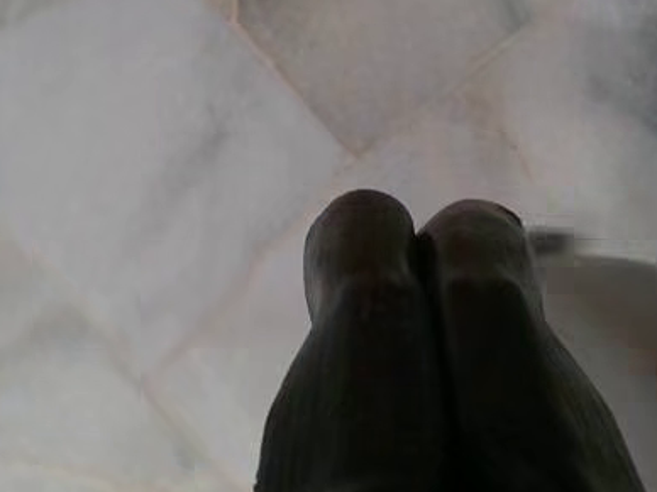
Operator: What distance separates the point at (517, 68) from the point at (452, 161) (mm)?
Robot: 105 mm.
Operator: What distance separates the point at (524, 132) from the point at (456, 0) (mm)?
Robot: 138 mm.
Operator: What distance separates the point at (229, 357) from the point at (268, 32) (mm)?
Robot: 305 mm.
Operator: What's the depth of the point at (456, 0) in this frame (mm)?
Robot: 626 mm.
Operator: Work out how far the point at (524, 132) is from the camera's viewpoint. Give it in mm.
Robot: 627 mm.
